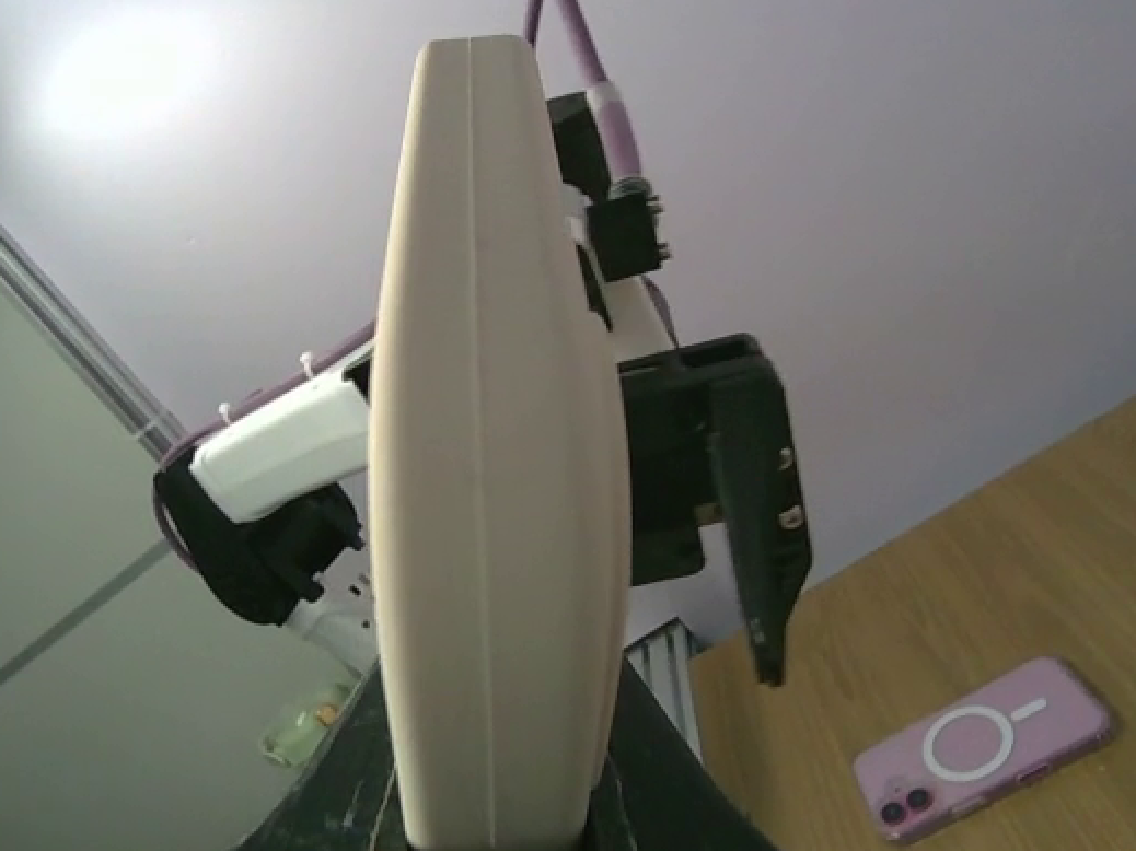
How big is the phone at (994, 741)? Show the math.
Real span ~ 14.9 cm
Opposite edges: (869, 808), (1089, 691)
Span in the image = sqrt((1089 - 869)**2 + (808 - 691)**2) = 249 px
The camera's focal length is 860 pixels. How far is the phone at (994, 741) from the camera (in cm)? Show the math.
Distance from the camera = focal length * real span / span in the image = 860 * 14.9 / 249 = 51.5 cm
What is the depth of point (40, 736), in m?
1.060
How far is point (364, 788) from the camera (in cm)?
6.0
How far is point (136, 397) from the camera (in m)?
0.864
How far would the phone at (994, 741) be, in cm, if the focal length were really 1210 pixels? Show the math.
Distance from the camera = focal length * real span / span in the image = 1210 * 14.9 / 249 = 72.4 cm
